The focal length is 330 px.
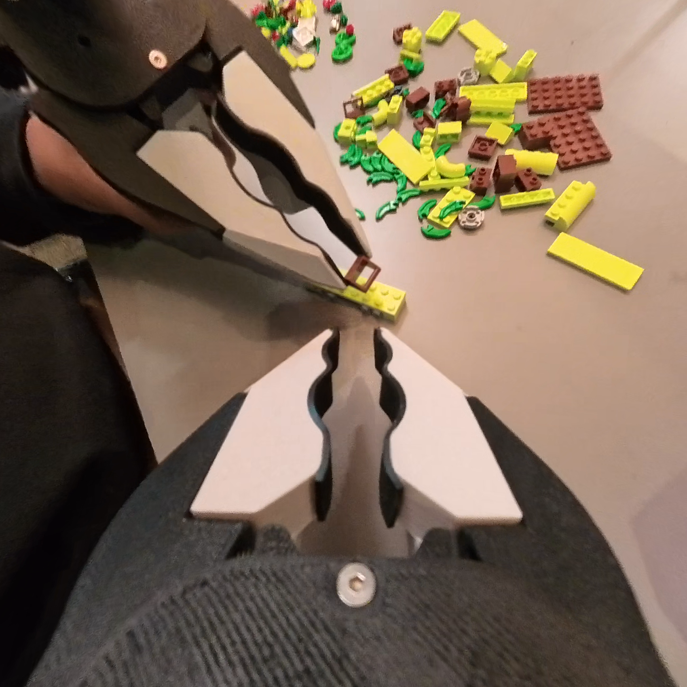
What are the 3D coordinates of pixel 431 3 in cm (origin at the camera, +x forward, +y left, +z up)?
(30.9, -8.1, 31.0)

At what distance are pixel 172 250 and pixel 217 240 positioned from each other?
0.036 m

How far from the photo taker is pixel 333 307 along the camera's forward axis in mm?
209

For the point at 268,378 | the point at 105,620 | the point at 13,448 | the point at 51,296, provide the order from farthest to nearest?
1. the point at 51,296
2. the point at 13,448
3. the point at 268,378
4. the point at 105,620

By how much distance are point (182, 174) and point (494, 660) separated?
0.566 ft

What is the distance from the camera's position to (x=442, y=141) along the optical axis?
243 millimetres

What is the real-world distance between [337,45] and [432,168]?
0.181 metres

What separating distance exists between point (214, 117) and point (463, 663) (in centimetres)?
22.0

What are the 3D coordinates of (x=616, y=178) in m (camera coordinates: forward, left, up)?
(0.206, -0.176, 0.106)

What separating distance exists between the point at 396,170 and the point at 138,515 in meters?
0.248

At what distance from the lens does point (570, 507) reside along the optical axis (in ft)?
0.201

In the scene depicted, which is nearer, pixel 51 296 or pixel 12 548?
pixel 12 548

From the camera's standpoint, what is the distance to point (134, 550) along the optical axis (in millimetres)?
58

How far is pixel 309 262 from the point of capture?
0.164 m

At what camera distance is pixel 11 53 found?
0.125m

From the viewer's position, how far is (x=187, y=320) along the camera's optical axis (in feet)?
0.743

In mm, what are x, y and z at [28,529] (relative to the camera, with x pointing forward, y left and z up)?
(144, 135, -81)

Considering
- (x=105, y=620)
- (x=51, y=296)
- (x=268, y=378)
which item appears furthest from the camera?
(x=51, y=296)

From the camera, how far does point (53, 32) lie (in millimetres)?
124

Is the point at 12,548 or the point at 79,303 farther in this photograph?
the point at 79,303

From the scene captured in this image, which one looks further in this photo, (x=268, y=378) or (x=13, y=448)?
(x=13, y=448)

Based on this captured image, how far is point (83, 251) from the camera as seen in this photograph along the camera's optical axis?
29.5cm

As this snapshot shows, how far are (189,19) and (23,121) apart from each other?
128 millimetres
